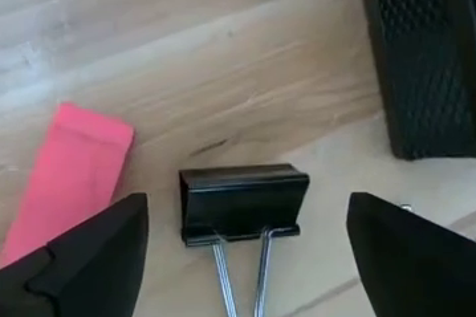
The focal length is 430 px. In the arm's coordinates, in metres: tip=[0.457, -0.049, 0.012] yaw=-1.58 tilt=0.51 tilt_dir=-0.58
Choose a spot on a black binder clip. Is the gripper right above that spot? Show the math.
Black binder clip: at (243, 204)
Going straight down, the gripper lands at: (248, 213)
Gap right in the picture ≈ -0.001 m
Gap up in the picture ≈ 0.003 m
Picture right, in the arm's axes = (cos(yaw), sin(yaw)) = (cos(-1.58), sin(-1.58)) = (-0.009, -1.000)
Picture up, in the arm's axes = (-sin(yaw), cos(yaw)) = (1.000, -0.009)
Move = gap right × picture right + gap up × picture up = -0.001 × (-0.009, -1.000) + 0.003 × (1.000, -0.009) = (0.003, 0.001) m
New position = tip + move = (0.457, -0.049) + (0.003, 0.001) = (0.460, -0.048) m
Length of the move = √(0.003² + 0.001²) = 0.003 m
Lined up (within 0.02 m)? 0.003 < 0.02, so yes
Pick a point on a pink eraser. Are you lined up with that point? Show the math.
Pink eraser: at (70, 178)
Going straight down, the gripper lands at: (248, 213)
Gap right in the picture ≈ -0.045 m
Gap up in the picture ≈ 0.010 m
Picture right, in the arm's axes = (cos(yaw), sin(yaw)) = (cos(-1.58), sin(-1.58)) = (-0.009, -1.000)
Picture up, in the arm's axes = (-sin(yaw), cos(yaw)) = (1.000, -0.009)
Move = gap right × picture right + gap up × picture up = -0.045 × (-0.009, -1.000) + 0.010 × (1.000, -0.009) = (0.010, 0.045) m
New position = tip + move = (0.457, -0.049) + (0.010, 0.045) = (0.467, -0.004) m
Length of the move = √(0.010² + 0.045²) = 0.046 m
Lined up (within 0.02 m)? 0.046 ≥ 0.02, so no
